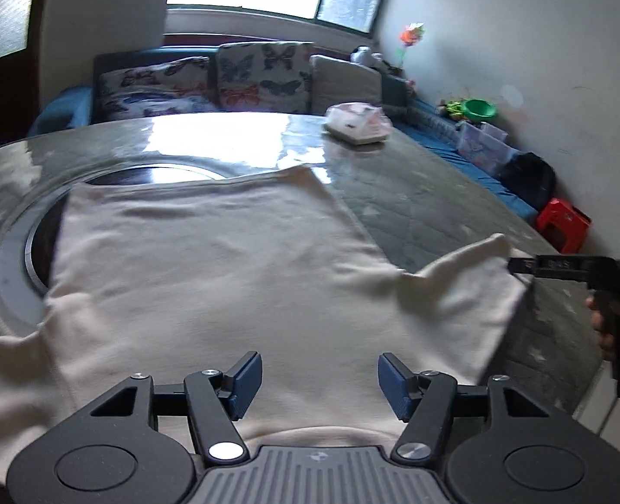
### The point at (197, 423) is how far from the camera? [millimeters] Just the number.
68

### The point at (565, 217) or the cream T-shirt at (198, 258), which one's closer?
cream T-shirt at (198, 258)

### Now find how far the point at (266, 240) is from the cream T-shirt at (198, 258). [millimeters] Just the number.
62

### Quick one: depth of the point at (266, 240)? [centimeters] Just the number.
28

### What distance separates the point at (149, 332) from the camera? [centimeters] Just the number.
18

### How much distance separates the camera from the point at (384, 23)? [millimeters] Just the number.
2572

